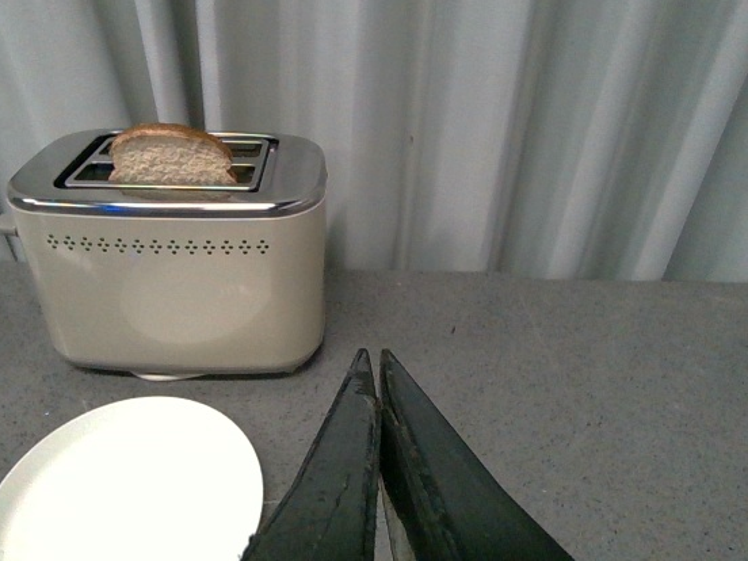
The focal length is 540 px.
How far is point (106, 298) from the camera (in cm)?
43.5
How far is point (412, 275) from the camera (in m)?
0.639
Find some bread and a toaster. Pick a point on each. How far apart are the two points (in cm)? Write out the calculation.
Bread: at (170, 156), depth ≈ 40.8 cm
Toaster: at (172, 278), depth ≈ 42.0 cm
Difference across the image ≈ 9.3 cm
Depth difference = 42.0 − 40.8 = 1.2 cm
Total distance = √(difference across the image² + depth difference²) = √(9.3² + 1.2²) = 9.4 cm
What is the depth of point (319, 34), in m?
0.552
